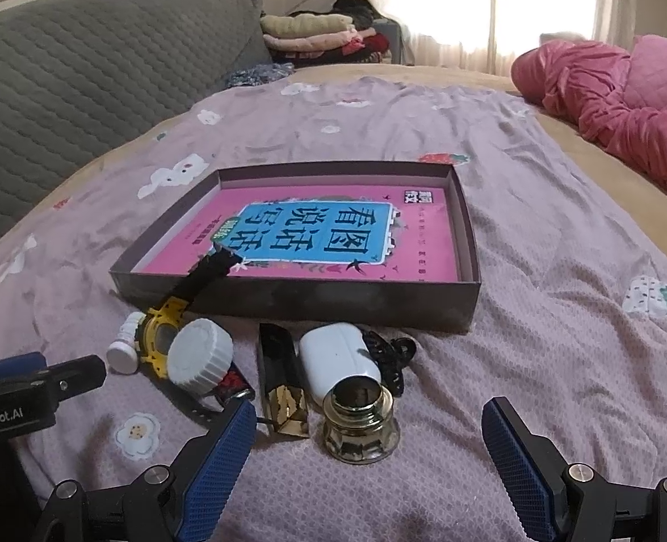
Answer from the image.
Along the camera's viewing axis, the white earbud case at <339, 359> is 20.9 centimetres out.
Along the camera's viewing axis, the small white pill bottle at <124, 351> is 21.8 centimetres out.
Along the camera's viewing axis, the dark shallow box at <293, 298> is 24.0 centimetres out.
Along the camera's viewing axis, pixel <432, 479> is 15.0 centimetres out.
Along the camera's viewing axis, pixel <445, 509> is 13.5 centimetres out.
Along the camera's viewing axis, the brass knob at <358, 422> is 16.0 centimetres out.
